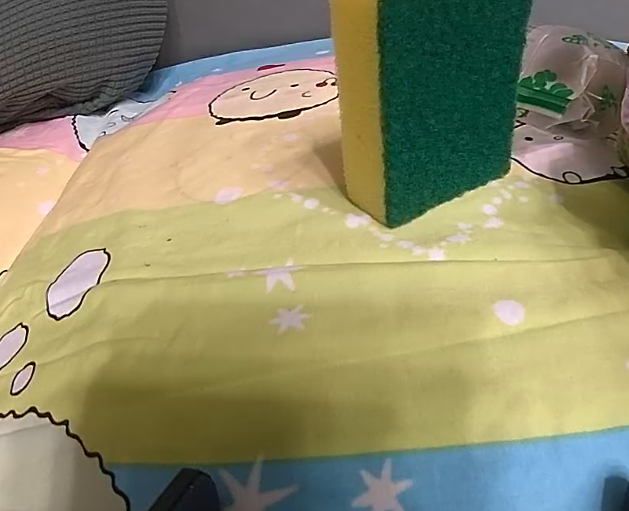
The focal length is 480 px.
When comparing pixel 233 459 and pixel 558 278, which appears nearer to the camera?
pixel 233 459

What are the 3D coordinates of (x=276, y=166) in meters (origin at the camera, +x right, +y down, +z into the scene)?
(-0.018, -0.041, 0.216)

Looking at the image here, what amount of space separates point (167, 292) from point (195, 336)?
0.082 ft

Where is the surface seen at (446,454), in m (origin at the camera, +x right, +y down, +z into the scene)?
(0.029, 0.044, 0.098)

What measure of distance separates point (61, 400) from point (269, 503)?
0.08 metres

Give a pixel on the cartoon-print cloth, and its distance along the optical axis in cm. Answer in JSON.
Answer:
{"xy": [344, 330], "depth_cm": 13.0}

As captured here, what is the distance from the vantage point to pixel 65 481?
0.11 meters

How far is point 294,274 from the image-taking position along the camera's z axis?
15.1 cm

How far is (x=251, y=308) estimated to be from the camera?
0.14 meters

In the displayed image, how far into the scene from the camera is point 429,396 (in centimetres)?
11.0

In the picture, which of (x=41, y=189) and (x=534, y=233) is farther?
(x=41, y=189)

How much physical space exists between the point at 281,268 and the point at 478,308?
2.49 inches

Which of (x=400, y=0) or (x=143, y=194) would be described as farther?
(x=143, y=194)

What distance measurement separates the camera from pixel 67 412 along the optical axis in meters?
0.12

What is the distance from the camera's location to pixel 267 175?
210 millimetres

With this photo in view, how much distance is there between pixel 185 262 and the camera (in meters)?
0.17

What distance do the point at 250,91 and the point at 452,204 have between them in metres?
0.21

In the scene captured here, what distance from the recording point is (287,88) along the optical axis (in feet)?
1.04
